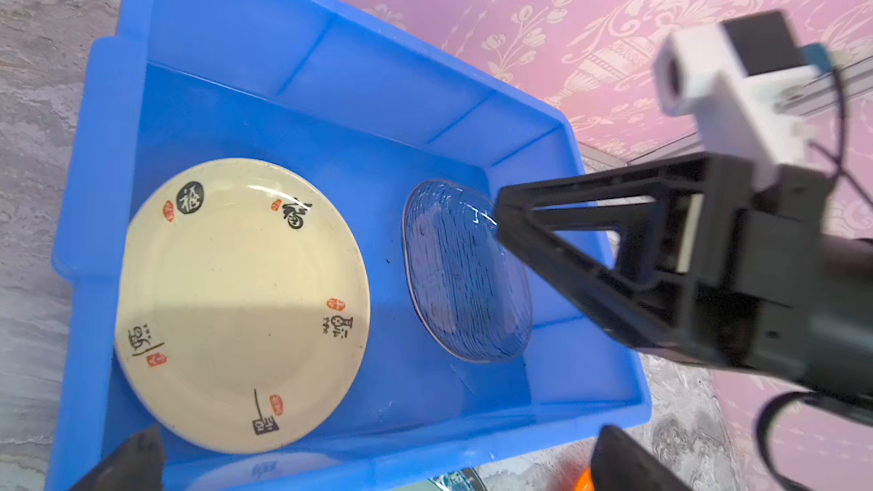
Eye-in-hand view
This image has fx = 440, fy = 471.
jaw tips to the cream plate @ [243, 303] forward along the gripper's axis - 5.5 in
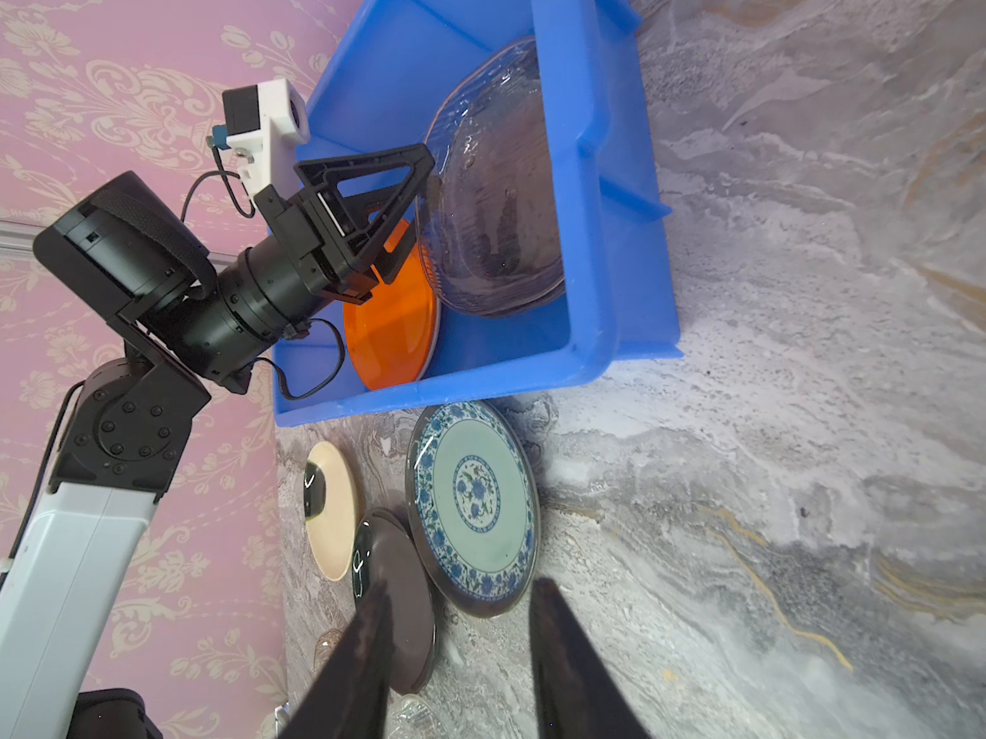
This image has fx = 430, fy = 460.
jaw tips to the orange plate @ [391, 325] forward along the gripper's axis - 12.2 in
